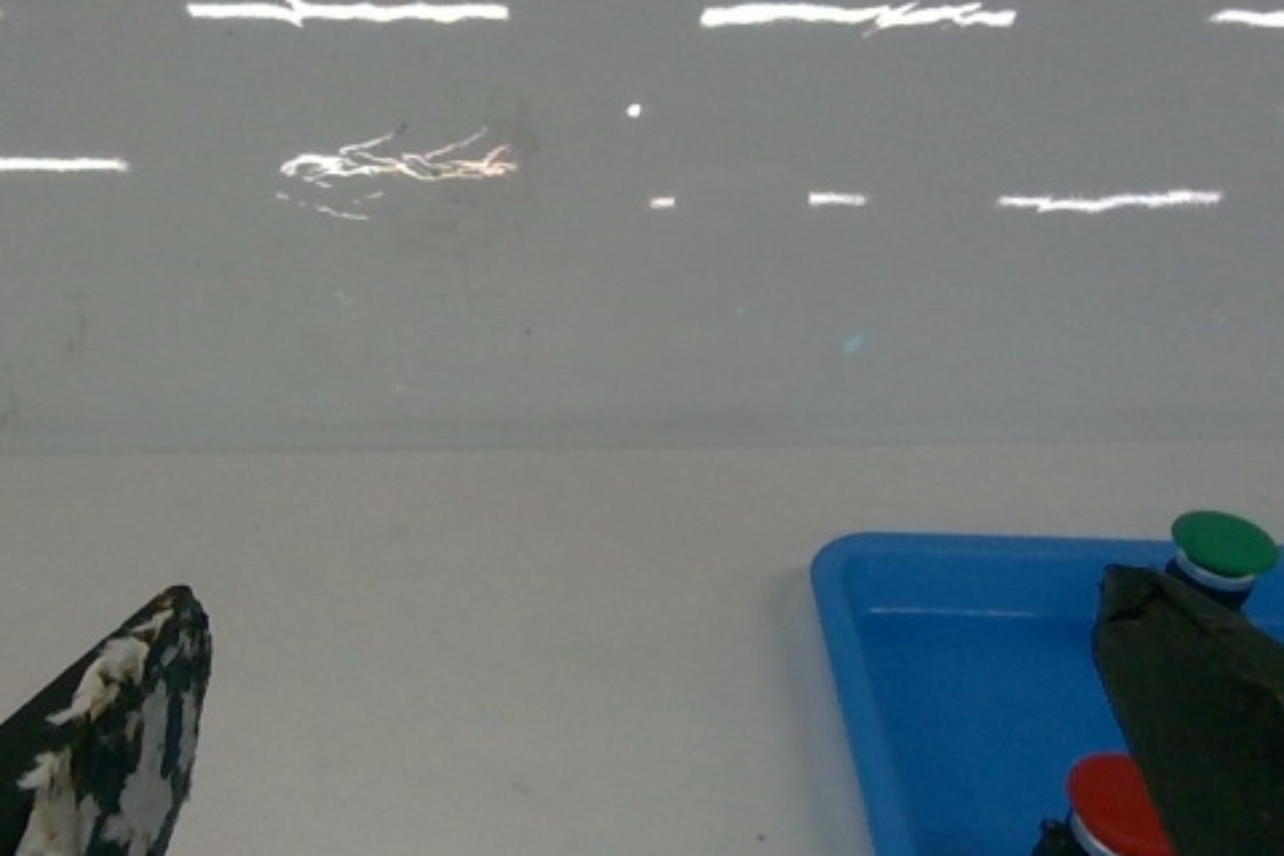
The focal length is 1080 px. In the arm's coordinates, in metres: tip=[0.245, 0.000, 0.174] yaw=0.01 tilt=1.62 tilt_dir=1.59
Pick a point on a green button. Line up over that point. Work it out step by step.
Green button: at (1221, 547)
Spot straight below the gripper: below the picture
Offset right in the picture ≈ 0.251 m
Offset up in the picture ≈ 0.265 m
Picture right, in the arm's axes = (cos(yaw), sin(yaw)) = (cos(0.01), sin(0.01)) = (1.000, 0.010)
Picture up, in the arm's axes = (-sin(yaw), cos(yaw)) = (-0.010, 1.000)
Move = offset right · picture right + offset up · picture up = 0.251 · (1.000, 0.010) + 0.265 · (-0.010, 1.000) = (0.248, 0.268) m
Target = tip + move = (0.245, 0.000) + (0.248, 0.268) = (0.493, 0.268) m
Distance to move = √(0.248² + 0.268²) = 0.365 m
Lined up before moving (within 0.02 m)? 0.365 ≥ 0.02, so no
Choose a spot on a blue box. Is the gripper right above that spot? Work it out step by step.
Blue box: at (948, 702)
Spot straight below the gripper: below the picture
Offset right in the picture ≈ 0.152 m
Offset up in the picture ≈ 0.254 m
Picture right, in the arm's axes = (cos(yaw), sin(yaw)) = (cos(0.01), sin(0.01)) = (1.000, 0.010)
Picture up, in the arm's axes = (-sin(yaw), cos(yaw)) = (-0.010, 1.000)
Move = offset right · picture right + offset up · picture up = 0.152 · (1.000, 0.010) + 0.254 · (-0.010, 1.000) = (0.149, 0.256) m
Target = tip + move = (0.245, 0.000) + (0.149, 0.256) = (0.394, 0.256) m
Distance to move = √(0.149² + 0.256²) = 0.296 m
Lined up (within 0.02 m)? 0.296 ≥ 0.02, so no
